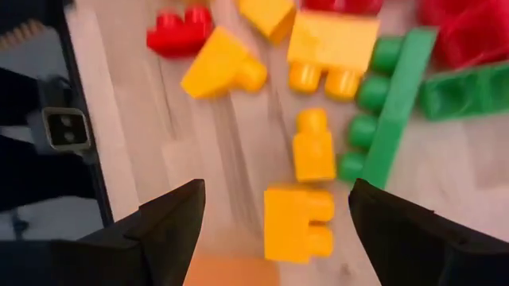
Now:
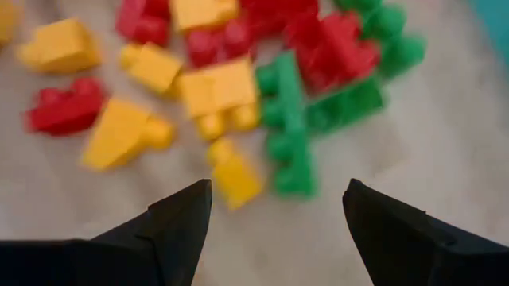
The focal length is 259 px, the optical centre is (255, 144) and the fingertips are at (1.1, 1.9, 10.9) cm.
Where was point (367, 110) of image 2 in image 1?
[507, 104]
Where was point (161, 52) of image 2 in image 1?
out of view
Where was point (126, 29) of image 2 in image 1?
out of view
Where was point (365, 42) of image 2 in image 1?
out of view
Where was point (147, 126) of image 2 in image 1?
[244, 65]
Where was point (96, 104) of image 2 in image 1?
[205, 33]
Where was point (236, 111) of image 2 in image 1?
[336, 74]
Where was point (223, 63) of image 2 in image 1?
[339, 14]
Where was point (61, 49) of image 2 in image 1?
out of view
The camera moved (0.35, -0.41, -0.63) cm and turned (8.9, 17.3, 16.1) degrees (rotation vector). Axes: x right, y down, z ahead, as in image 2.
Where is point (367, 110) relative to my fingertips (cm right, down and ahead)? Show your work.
Same point in image 1: (507, 104)
Lens distortion: small
With the camera's turn undone = (507, 104) rotated by (-8.9, -17.3, -16.1) degrees = (373, 104)
Disparity in x = 373 - 367 = 6 px, too small to triangulate
Estimated depth: about 22.3 cm
Right of the camera = (x - centre x) * depth / focal length = (367 - 255) * 22.3 / 259 = 9.6 cm
Down from the camera = (y - centre y) * depth / focal length = (110 - 144) * 22.3 / 259 = -2.9 cm
Offset = (right, down, depth) - fingertips = (9.6, -2.9, 22.3) - (1.1, 1.9, 10.9) = (8.5, -4.8, 11.4) cm
If I closed now, would that point be between the fingertips? no
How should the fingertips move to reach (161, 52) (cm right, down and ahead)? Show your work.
Same point in image 1: out of view, so can't triangulate
Estimated depth: about 22.2 cm
Right of the camera = (x - centre x) * depth / focal length = (161 - 255) * 22.2 / 259 = -8.1 cm
Down from the camera = (y - centre y) * depth / focal length = (52 - 144) * 22.2 / 259 = -7.9 cm
Offset = (right, down, depth) - fingertips = (-8.1, -7.9, 22.2) - (1.1, 1.9, 10.9) = (-9.2, -9.8, 11.3) cm
If I closed now, would that point be between the fingertips? no
